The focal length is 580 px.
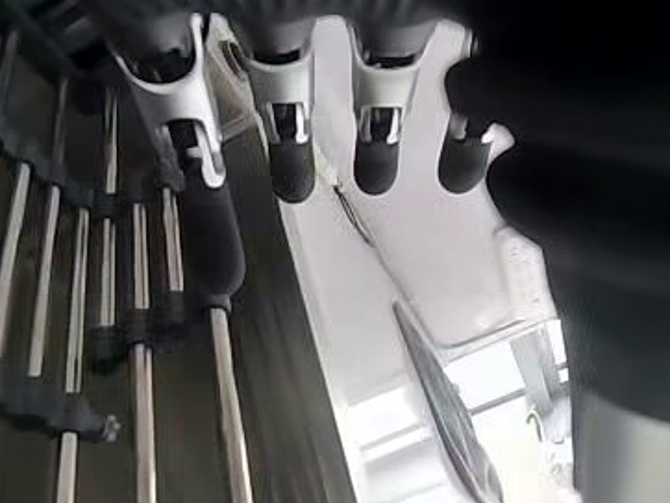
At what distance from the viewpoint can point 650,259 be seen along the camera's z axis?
0.061 m

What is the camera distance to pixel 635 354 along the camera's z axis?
6.5 cm

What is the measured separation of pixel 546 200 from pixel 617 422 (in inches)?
1.10

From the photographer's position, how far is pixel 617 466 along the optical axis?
2.62 inches

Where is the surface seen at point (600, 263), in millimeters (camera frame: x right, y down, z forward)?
(30, 1, 65)

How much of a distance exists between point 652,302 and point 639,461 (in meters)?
0.019

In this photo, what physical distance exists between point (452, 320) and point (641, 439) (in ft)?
3.052

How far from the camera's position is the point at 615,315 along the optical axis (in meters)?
0.066

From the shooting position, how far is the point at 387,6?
7.1 cm

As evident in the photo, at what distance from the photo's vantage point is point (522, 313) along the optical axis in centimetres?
100.0

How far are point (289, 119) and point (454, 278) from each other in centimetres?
76.7

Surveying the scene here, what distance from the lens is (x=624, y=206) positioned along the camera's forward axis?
62 millimetres

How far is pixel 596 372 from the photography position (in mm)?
69

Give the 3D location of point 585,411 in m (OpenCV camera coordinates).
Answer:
(0.032, 0.021, 0.071)

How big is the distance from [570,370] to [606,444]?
1.0cm

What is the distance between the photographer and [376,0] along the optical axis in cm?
7.0

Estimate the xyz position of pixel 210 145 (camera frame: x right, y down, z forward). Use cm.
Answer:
(-2.3, -1.9, 11.1)
